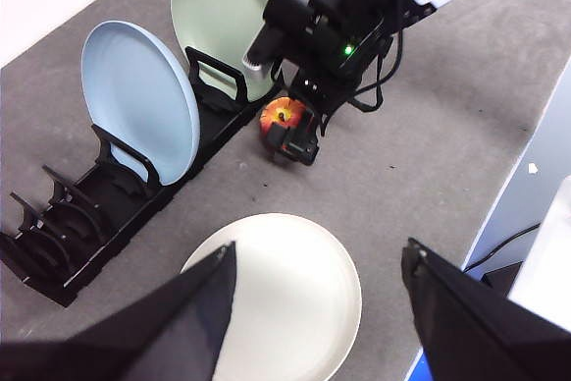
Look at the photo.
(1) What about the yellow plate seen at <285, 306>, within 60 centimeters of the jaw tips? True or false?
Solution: True.
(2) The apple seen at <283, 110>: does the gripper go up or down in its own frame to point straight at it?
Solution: Down.
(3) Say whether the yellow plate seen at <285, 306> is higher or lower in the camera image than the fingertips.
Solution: Lower.
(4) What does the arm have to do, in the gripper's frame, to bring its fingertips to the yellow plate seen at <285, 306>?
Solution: Left: 3.8 centimeters, down: 24.0 centimeters, forward: 28.2 centimeters.
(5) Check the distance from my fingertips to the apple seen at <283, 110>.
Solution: About 44.1 centimeters.
